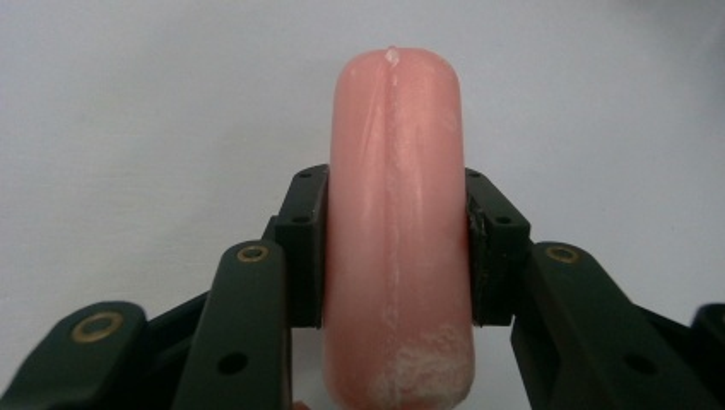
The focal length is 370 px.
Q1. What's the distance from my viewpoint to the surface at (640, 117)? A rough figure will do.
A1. 16 cm.

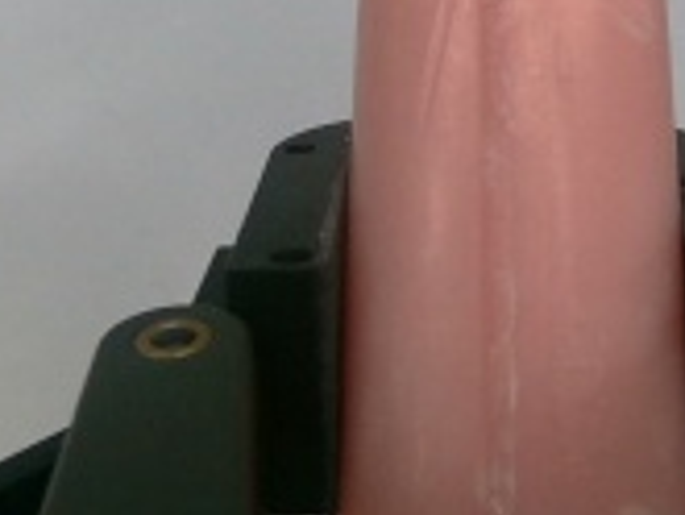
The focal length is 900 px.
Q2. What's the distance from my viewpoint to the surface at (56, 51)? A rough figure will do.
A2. 23 cm.

